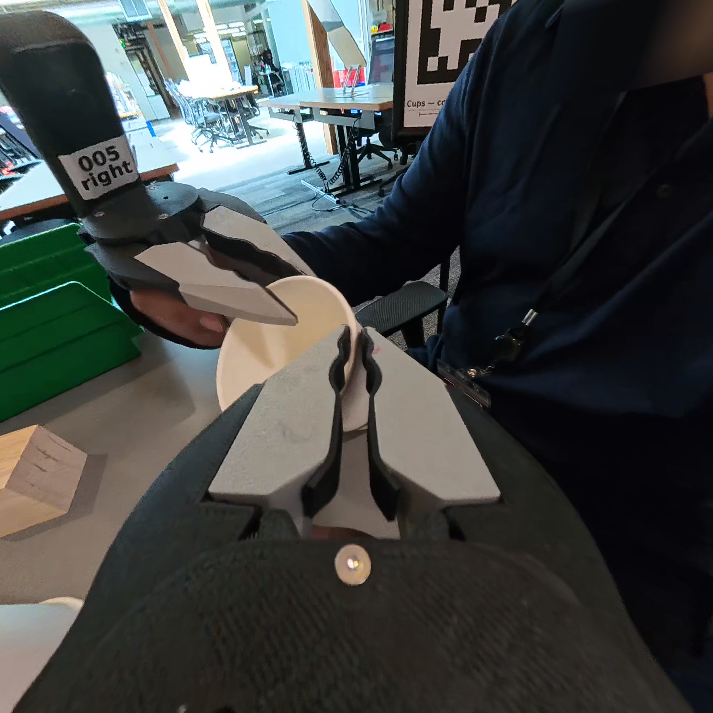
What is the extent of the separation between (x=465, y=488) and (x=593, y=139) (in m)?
0.291

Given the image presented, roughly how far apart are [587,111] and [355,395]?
275 mm

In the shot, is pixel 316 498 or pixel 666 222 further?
pixel 666 222

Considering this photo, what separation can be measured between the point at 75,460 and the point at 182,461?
264mm

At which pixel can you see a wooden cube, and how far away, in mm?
[35,474], 210 mm

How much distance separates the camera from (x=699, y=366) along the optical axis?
0.206m

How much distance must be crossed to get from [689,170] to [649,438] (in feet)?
0.652

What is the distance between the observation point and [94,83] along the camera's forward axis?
0.154 m

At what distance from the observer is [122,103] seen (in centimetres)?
456.4

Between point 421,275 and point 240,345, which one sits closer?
point 240,345

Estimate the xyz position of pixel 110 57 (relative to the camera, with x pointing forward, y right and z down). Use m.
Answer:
(4.792, -3.941, -4.786)

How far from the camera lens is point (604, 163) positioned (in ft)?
0.728

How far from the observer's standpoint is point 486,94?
27.3 cm

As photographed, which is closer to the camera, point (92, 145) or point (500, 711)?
point (500, 711)

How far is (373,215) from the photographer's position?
0.414m

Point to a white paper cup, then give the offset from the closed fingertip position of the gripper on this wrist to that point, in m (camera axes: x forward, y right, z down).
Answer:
(277, 347), offset (0.027, -0.047, 0.009)

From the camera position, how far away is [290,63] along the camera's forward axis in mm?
4686

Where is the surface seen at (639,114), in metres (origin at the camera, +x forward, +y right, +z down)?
(0.205, 0.194, -0.165)

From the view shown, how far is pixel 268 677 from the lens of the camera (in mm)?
39
